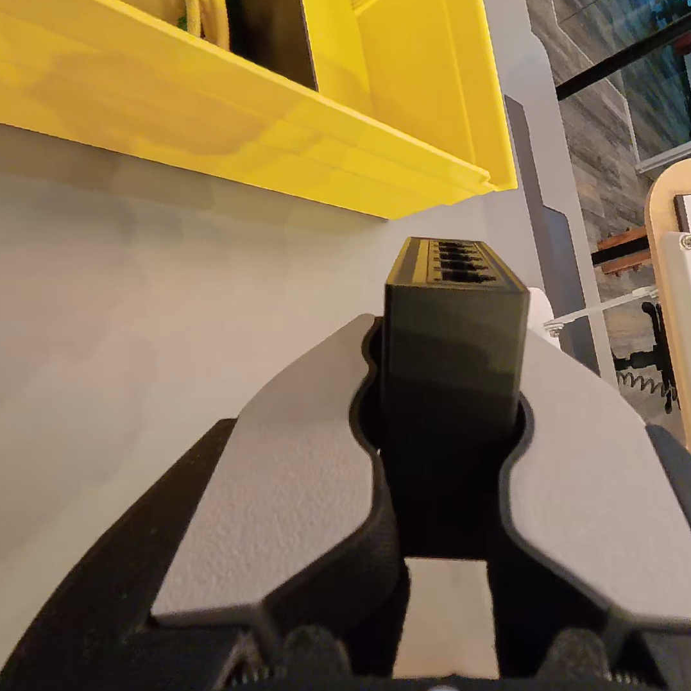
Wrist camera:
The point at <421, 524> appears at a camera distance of 3.7 in.
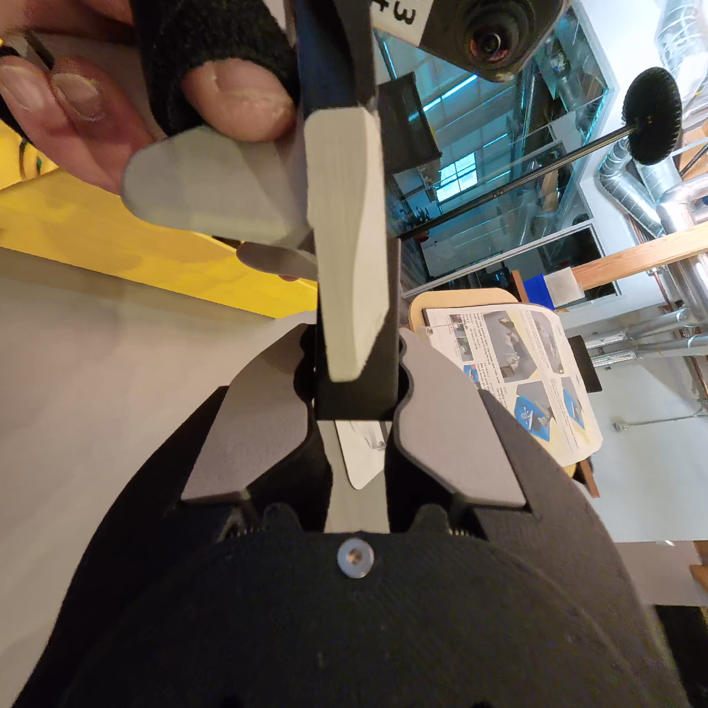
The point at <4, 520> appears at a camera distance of 6.2 in.
